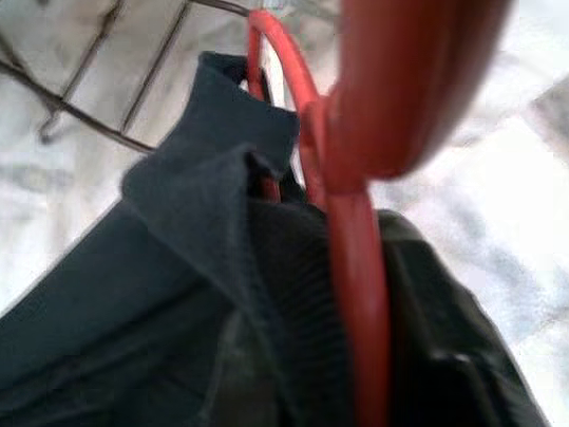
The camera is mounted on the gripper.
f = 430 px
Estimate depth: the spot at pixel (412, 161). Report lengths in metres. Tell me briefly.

The depth is 0.064 meters.

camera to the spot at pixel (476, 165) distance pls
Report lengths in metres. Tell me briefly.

Close to 0.823 meters.

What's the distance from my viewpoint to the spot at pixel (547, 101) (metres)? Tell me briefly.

It's 0.830 meters away.

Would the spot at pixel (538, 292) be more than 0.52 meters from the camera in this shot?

Yes

